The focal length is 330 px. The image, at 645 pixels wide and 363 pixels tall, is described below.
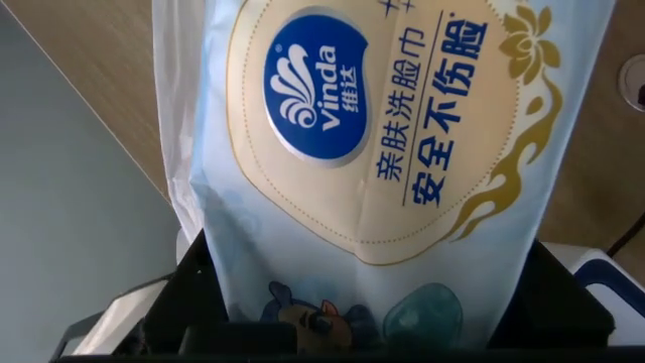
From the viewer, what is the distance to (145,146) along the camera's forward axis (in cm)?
28.5

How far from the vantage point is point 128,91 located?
290mm

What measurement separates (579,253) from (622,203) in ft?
0.308

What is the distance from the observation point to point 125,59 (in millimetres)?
294

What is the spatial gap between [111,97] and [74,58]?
5.2cm

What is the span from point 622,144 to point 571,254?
0.132m

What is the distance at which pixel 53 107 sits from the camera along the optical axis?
0.945 m

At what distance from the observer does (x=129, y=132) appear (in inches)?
11.25

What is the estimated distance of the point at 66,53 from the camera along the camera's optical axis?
0.295 meters

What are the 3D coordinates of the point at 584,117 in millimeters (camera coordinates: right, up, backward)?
(226, 54, -284)

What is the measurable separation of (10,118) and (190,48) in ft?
3.504

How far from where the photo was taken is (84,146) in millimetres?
929

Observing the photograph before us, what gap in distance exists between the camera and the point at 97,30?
0.979 feet

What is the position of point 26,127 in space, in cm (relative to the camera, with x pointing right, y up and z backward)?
(-85.3, 15.0, -93.8)
